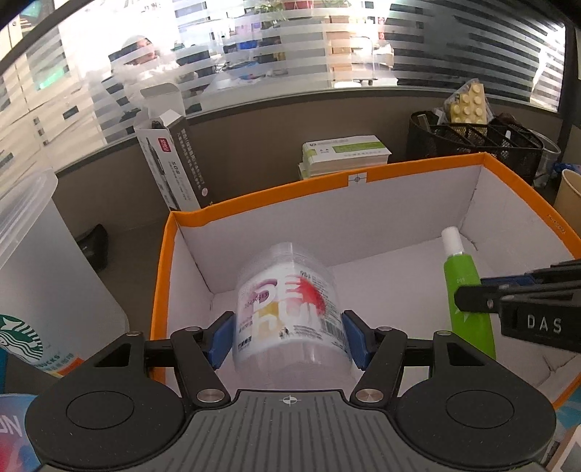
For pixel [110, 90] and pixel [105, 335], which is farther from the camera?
pixel [110, 90]
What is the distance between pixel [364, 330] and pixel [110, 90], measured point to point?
14 in
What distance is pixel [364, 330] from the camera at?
4 in
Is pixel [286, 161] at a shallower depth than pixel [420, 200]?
no
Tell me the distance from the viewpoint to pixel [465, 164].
8 in
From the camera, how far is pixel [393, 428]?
2 in
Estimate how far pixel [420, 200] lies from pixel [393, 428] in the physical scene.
9 in
